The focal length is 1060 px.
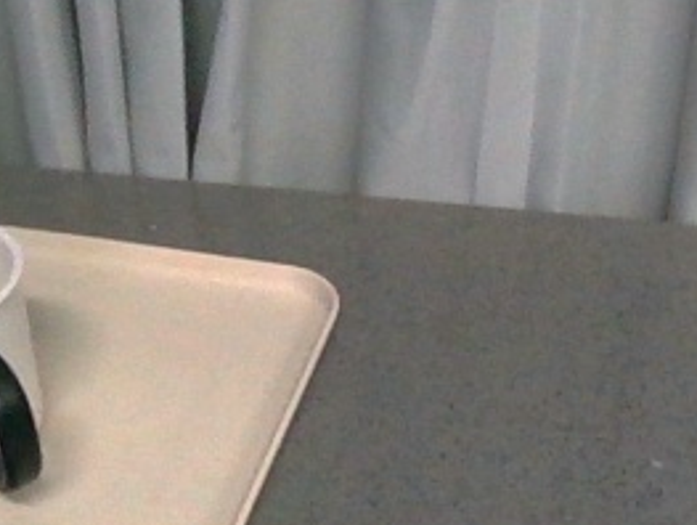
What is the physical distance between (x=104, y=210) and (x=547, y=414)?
318 mm

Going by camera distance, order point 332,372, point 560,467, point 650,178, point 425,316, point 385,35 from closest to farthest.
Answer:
point 560,467 < point 332,372 < point 425,316 < point 385,35 < point 650,178

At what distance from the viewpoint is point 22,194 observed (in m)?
0.687

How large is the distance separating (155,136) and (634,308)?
12.63 inches

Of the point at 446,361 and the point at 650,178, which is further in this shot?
the point at 650,178

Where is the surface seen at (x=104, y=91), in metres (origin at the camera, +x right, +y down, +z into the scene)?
(-0.156, -0.109, 0.672)

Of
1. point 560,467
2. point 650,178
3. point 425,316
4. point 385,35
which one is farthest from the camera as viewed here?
point 650,178

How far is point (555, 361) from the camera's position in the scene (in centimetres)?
52.6

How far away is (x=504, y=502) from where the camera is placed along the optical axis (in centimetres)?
44.0

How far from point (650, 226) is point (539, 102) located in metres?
0.106

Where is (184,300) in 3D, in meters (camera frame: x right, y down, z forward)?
(-0.089, 0.021, 0.574)

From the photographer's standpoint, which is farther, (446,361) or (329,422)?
(446,361)

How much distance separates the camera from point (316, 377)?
1.686ft

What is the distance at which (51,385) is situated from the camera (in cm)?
50.5

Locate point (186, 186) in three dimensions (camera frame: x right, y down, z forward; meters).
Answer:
(-0.106, -0.049, 0.693)

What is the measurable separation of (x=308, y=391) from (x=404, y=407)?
0.046 m

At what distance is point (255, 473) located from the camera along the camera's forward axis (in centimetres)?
45.4

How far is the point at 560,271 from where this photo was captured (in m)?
0.601

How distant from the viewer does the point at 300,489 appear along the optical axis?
0.445 meters

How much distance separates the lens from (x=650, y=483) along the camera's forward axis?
0.450 meters

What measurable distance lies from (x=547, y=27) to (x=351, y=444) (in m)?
0.268

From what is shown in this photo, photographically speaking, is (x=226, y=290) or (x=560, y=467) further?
(x=226, y=290)

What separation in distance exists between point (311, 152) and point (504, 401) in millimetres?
249
